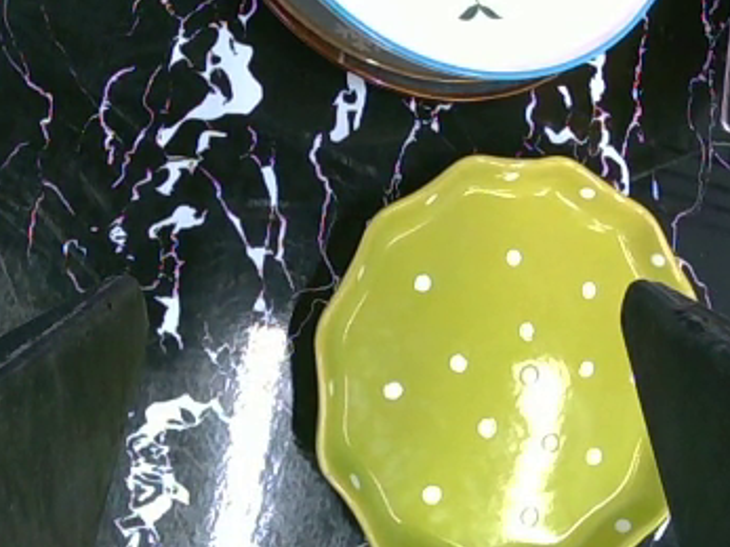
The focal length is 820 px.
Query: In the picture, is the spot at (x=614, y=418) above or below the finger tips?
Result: below
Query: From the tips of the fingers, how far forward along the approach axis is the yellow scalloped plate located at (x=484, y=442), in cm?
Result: 7.1
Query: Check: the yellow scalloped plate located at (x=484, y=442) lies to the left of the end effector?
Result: no
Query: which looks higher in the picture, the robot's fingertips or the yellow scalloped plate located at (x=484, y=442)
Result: the robot's fingertips
